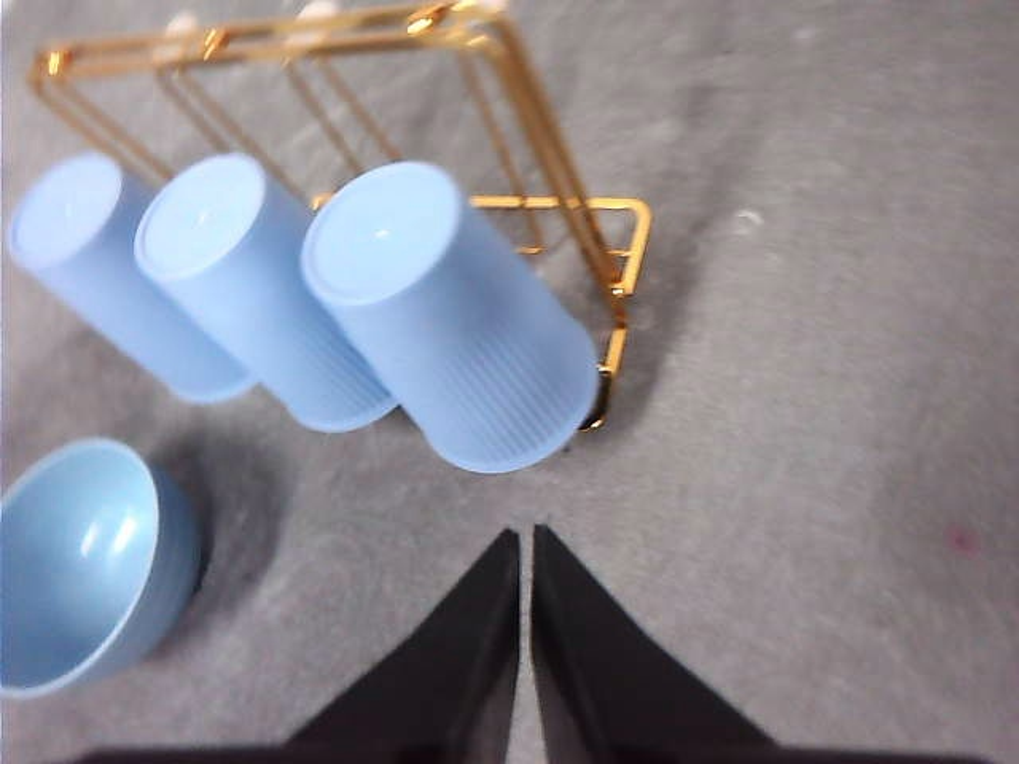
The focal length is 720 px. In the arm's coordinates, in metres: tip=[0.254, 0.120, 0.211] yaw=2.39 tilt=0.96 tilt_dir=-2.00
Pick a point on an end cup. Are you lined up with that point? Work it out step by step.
End cup: at (448, 319)
Going straight down, the gripper lands at: (721, 686)
Gap right in the image ≈ -0.049 m
Gap up in the image ≈ 0.091 m
Image right, in the arm's axes = (cos(yaw), sin(yaw)) = (cos(2.39), sin(2.39)) = (-0.731, 0.683)
Image up, in the arm's axes = (-sin(yaw), cos(yaw)) = (-0.683, -0.731)
Move = gap right · image right + gap up · image up = -0.049 · (-0.731, 0.683) + 0.091 · (-0.683, -0.731) = (-0.026, -0.100) m
Target = tip + move = (0.254, 0.120) + (-0.026, -0.100) = (0.228, 0.020) m
Length of the move = √((-0.026)² + (-0.100)²) = 0.103 m
Lined up (within 0.02 m)? 0.103 ≥ 0.02, so no
